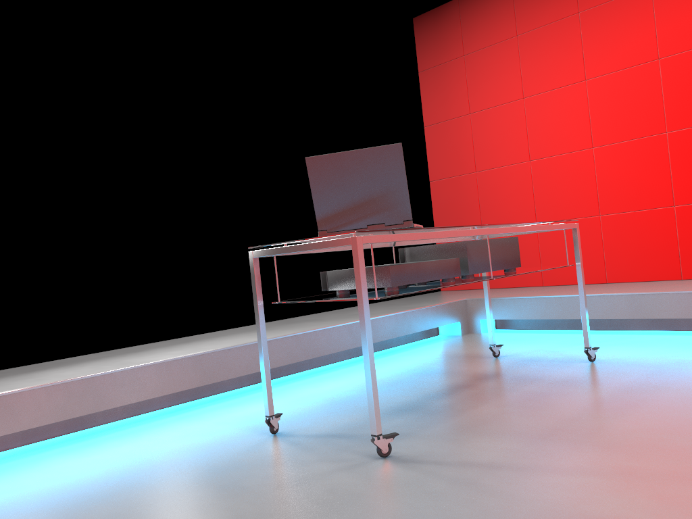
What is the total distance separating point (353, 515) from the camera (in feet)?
4.67

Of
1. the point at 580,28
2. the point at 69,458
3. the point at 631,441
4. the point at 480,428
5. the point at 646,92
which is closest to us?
the point at 631,441

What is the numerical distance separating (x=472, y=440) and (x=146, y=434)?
4.25 ft

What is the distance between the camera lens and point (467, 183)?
5169mm

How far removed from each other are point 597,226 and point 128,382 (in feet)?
11.3

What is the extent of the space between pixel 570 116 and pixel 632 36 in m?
0.66

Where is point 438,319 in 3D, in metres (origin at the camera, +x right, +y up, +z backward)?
(0.63, -0.41, -4.07)

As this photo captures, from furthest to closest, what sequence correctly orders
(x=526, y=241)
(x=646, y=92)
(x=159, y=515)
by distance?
(x=526, y=241) → (x=646, y=92) → (x=159, y=515)

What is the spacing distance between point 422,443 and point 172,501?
0.77 m

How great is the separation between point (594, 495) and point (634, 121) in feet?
11.4

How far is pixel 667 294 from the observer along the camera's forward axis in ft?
11.1

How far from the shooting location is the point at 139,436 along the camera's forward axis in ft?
7.72

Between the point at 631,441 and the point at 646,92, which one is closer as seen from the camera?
the point at 631,441

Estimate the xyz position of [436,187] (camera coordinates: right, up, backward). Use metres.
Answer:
(0.82, 0.65, -5.40)

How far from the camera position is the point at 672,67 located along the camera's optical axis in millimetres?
3994

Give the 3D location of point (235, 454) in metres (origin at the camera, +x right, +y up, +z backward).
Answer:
(-0.37, -0.65, -2.00)

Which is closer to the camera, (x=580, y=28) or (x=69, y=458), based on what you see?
(x=69, y=458)

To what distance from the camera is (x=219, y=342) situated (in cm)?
311

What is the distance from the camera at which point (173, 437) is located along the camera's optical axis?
2293 millimetres

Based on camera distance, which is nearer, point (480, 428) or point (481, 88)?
point (480, 428)

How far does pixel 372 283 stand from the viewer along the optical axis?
2.19 metres

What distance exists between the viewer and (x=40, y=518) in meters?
1.61

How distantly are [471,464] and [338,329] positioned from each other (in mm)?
1777
